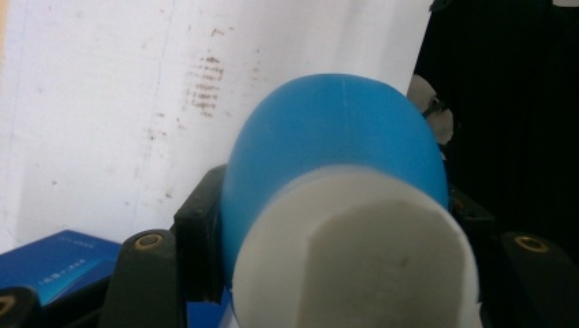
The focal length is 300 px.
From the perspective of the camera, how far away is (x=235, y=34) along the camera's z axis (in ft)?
1.172

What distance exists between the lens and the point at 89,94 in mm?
374

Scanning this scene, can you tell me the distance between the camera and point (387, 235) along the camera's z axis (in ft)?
0.181

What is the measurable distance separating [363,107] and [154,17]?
0.374 m

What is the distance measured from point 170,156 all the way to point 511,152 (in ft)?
1.513

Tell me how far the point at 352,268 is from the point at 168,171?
0.367 m

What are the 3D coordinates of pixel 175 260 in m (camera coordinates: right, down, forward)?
(-0.025, 0.021, 0.066)

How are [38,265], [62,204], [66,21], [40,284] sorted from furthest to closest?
[62,204]
[66,21]
[38,265]
[40,284]

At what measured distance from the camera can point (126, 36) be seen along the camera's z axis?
0.363m

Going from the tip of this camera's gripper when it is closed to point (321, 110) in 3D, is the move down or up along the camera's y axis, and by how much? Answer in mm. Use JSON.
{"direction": "up", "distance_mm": 22}

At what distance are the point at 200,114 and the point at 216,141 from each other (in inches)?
1.55

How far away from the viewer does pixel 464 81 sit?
469 mm

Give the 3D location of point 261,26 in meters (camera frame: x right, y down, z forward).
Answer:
(-0.034, -0.166, 0.355)

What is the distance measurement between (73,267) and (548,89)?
611 mm

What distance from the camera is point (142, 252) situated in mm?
68

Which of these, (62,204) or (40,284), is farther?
(62,204)

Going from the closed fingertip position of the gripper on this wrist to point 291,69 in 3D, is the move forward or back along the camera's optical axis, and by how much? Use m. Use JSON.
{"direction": "forward", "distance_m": 0.247}

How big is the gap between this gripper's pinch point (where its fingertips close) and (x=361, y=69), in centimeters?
28.5

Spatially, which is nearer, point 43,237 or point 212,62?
point 212,62

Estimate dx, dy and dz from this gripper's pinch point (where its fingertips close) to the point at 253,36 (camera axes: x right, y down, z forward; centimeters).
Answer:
(-5.4, -16.2, 24.3)

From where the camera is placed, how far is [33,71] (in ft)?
1.227

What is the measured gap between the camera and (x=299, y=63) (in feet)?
1.180

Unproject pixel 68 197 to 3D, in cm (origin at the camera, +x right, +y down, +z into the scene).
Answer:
(-29.5, 4.4, 39.2)

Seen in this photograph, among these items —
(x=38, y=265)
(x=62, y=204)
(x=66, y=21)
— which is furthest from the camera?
(x=62, y=204)

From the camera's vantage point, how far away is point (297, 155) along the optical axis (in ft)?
0.235

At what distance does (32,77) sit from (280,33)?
12.66 inches

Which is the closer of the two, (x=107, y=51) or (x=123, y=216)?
(x=107, y=51)
